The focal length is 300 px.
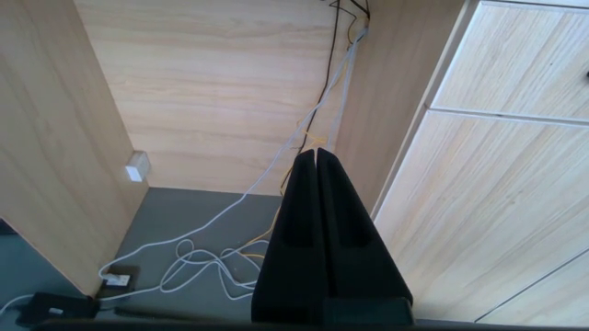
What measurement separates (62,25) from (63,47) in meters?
0.052

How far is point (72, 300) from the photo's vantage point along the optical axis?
944 mm

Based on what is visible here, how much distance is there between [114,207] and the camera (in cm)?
104.3

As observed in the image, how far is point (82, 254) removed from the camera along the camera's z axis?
914mm

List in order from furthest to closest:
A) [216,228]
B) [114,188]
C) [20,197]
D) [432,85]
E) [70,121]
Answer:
[216,228] → [114,188] → [70,121] → [20,197] → [432,85]

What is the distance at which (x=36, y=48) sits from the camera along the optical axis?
696 millimetres

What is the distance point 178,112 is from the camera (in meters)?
1.008

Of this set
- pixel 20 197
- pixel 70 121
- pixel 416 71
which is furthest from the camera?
pixel 70 121

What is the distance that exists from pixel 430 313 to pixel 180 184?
1.003m

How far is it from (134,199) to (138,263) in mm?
244

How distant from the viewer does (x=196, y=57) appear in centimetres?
86.8

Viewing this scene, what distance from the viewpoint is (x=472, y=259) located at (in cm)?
65.8

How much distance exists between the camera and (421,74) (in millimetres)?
420

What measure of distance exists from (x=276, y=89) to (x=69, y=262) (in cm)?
77.0

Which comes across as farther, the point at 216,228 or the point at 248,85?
the point at 216,228

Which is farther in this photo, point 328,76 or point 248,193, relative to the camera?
point 248,193

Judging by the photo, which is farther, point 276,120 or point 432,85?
point 276,120

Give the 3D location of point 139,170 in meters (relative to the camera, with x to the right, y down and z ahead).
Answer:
(-0.558, -0.009, 1.110)

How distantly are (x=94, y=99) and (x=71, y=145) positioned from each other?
0.509 ft

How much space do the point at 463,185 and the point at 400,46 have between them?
0.810ft

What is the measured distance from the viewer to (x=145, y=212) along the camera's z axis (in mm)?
1196

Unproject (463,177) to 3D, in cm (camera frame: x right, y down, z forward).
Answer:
(26.2, 0.7, 47.6)

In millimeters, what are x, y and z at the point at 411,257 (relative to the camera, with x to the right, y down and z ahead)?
(253, 182, 661)
